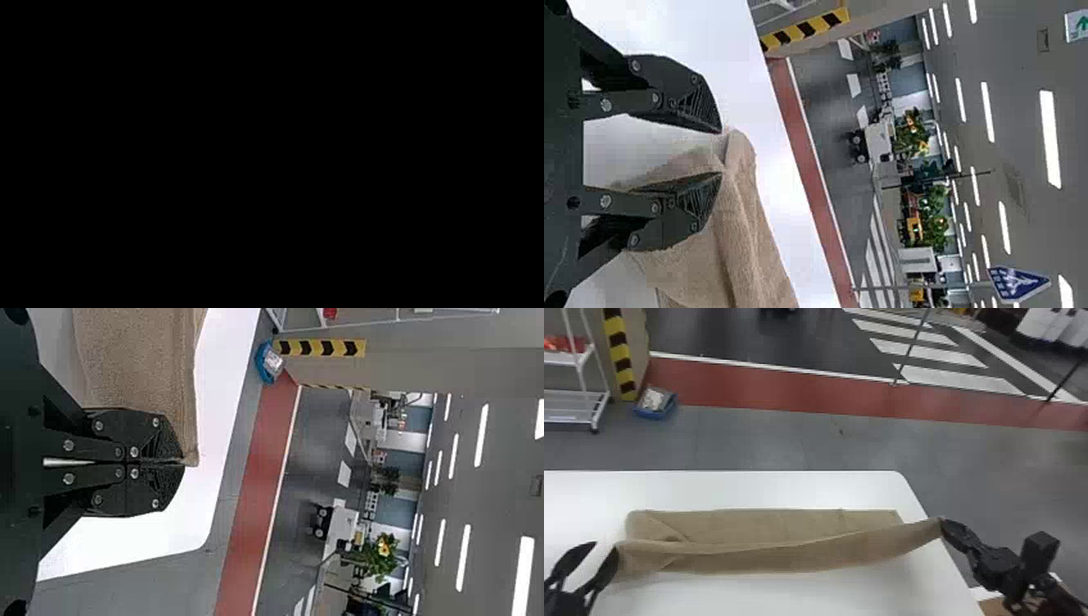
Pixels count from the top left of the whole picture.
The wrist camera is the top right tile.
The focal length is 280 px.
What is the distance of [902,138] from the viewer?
9.049 m

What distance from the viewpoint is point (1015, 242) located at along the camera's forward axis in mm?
5722

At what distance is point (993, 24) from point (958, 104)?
13.613ft

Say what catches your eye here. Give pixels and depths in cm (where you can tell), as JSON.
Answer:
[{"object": "pole", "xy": [932, 287]}, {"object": "white sign", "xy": [1078, 24]}, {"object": "blue sign", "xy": [1018, 284], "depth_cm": 273.7}]

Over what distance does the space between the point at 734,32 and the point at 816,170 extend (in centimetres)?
271.6

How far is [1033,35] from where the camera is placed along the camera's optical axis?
336.0cm

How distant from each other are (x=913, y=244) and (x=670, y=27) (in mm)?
9791

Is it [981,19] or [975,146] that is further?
[975,146]

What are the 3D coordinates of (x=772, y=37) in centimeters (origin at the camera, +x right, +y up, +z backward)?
(-31.3, 83.6, -201.3)

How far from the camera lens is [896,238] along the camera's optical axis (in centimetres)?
838.5

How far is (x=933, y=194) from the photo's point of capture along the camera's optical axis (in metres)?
13.358

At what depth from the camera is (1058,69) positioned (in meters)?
3.020

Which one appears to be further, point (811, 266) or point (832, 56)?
point (832, 56)

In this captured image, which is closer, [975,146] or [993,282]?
[993,282]

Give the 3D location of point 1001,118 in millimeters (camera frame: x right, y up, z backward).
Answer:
(3409, 629, -5072)

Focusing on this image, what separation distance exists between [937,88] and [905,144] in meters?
4.450

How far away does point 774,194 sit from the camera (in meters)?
0.424

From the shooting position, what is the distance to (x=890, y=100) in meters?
14.837
